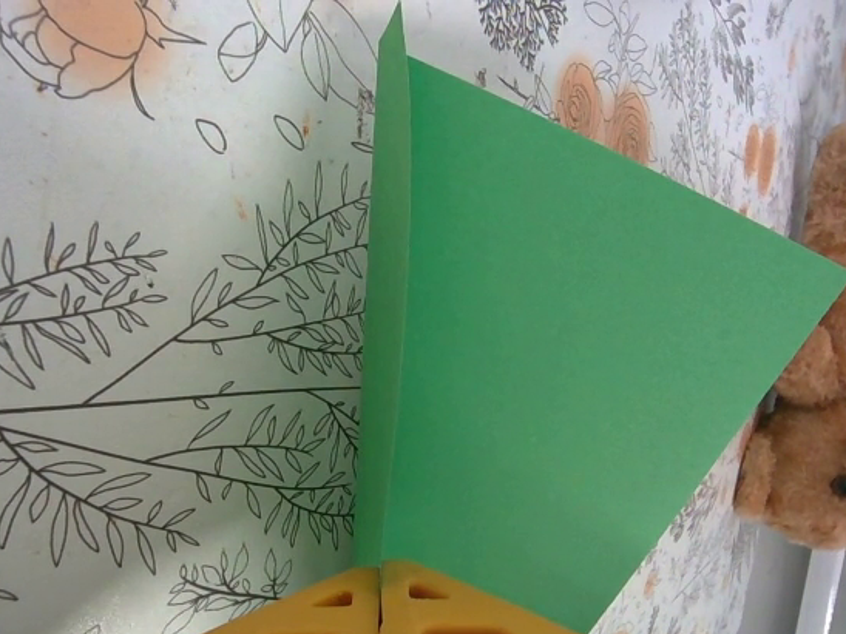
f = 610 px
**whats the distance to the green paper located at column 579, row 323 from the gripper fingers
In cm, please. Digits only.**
5.6

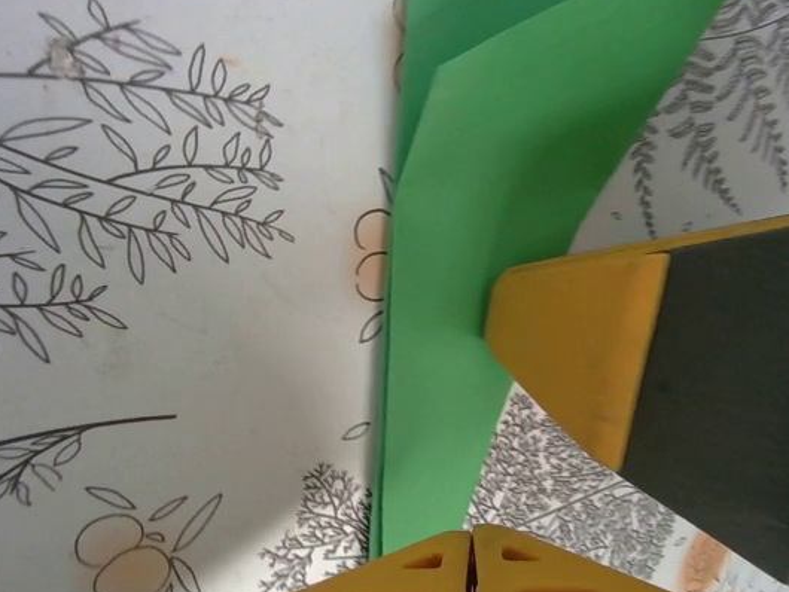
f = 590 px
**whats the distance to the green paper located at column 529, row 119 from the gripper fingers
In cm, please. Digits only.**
8.2

